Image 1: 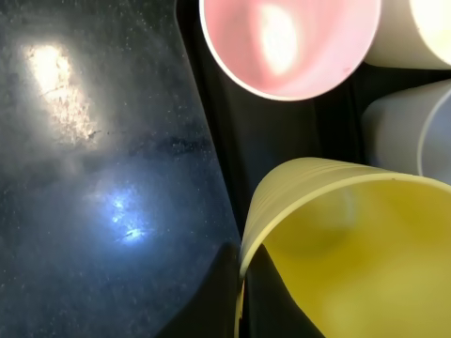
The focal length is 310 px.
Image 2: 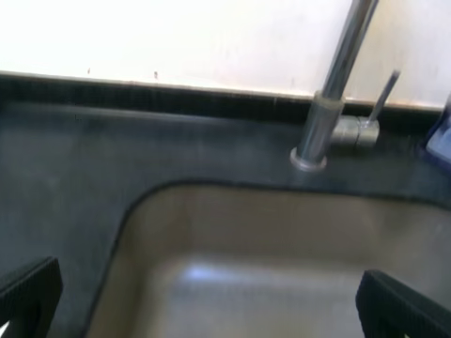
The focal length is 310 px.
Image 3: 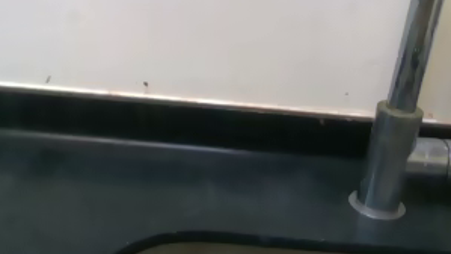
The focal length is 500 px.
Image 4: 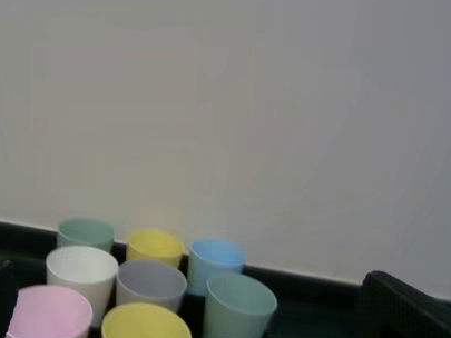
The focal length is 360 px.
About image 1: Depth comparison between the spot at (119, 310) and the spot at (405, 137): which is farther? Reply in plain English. I'd go with the spot at (119, 310).
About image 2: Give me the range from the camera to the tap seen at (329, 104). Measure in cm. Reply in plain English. The tap seen at (329, 104) sits about 36.4 centimetres away.
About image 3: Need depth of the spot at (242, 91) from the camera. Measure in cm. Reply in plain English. 49.3 centimetres.
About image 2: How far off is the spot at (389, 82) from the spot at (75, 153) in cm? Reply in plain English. Approximately 38.9 centimetres.
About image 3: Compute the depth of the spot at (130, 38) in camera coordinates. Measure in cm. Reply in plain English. It's 47.6 centimetres away.
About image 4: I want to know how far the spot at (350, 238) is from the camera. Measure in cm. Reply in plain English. 56.2 centimetres, roughly.
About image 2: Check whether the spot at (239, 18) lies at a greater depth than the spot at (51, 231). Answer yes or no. yes
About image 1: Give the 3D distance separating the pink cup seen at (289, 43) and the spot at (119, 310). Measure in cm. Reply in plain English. I get 23.0 centimetres.
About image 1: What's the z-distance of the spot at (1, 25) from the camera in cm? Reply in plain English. The spot at (1, 25) sits about 18.6 centimetres away.
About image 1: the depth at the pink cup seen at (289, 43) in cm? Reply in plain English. The depth is 20.4 centimetres.
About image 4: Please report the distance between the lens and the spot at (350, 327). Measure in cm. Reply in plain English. I'd say 52.2 centimetres.
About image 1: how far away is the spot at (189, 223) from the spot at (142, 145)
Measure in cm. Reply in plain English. Straight line: 6.5 centimetres.
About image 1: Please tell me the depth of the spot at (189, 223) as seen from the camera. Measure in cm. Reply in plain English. Roughly 22.5 centimetres from the viewpoint.
